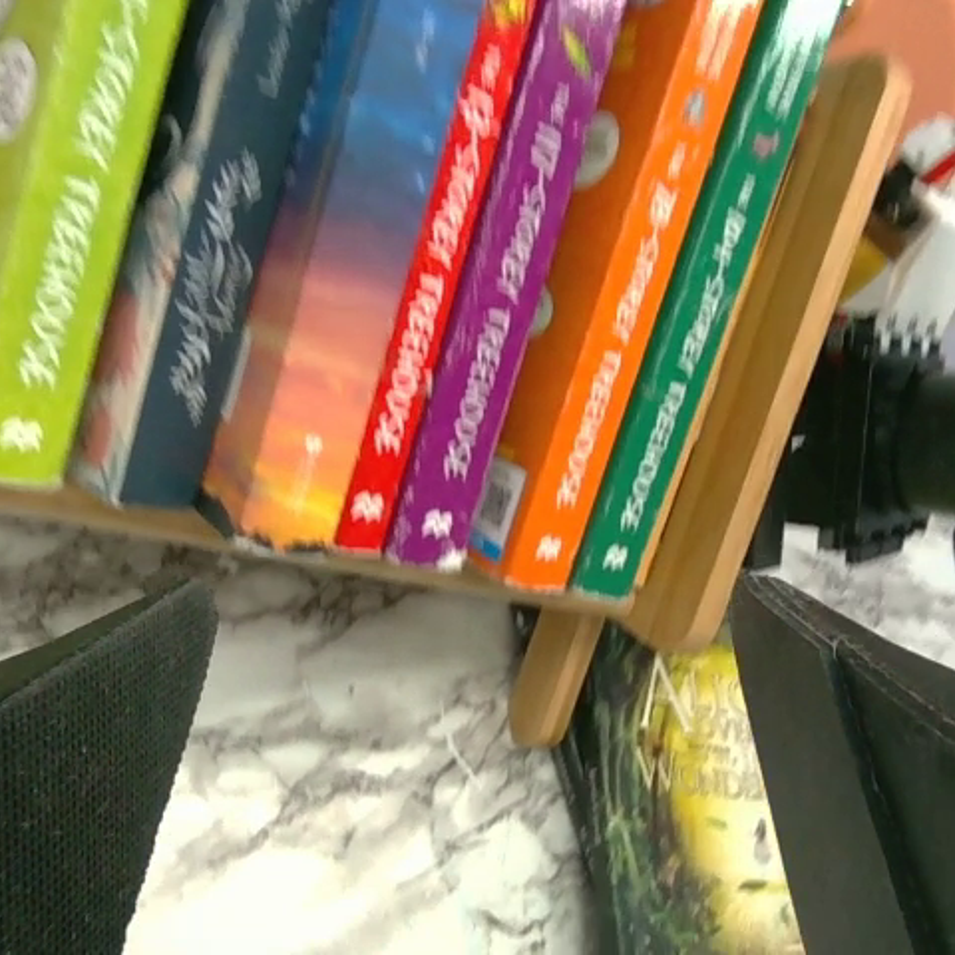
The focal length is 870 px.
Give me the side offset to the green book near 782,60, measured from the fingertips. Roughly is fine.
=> 9 centimetres to the right
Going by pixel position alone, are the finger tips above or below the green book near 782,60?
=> below
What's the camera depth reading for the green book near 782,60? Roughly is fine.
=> 25 centimetres
